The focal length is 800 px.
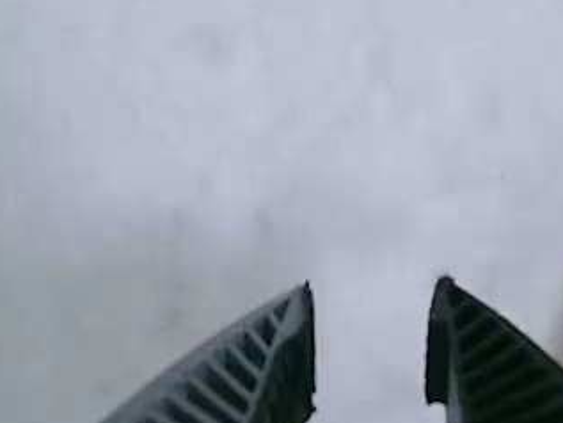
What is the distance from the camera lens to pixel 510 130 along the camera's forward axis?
0.173 m

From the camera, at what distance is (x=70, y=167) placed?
19.8 centimetres

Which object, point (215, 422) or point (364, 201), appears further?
point (364, 201)

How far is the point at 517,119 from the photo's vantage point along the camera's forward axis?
0.173 metres

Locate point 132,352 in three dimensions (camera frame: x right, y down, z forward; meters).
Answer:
(-0.034, 0.032, 0.189)

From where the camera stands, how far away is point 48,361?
7.64 inches

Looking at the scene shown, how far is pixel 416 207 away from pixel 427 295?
0.064 feet

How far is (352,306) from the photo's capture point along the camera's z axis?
17.8cm

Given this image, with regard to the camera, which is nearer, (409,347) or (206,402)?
(206,402)

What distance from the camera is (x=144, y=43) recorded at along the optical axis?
7.76 inches

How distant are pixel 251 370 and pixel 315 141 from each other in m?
0.083

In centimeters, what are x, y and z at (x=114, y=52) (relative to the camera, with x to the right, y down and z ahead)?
(-4.1, -3.9, 19.9)

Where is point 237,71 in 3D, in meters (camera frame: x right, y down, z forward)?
(-0.011, -0.033, 0.191)

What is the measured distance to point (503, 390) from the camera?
0.101 metres

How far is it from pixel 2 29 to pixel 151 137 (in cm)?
5.0

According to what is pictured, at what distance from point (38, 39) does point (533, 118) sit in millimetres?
122

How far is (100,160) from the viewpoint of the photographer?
7.74 inches

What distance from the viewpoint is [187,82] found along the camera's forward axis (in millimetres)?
193
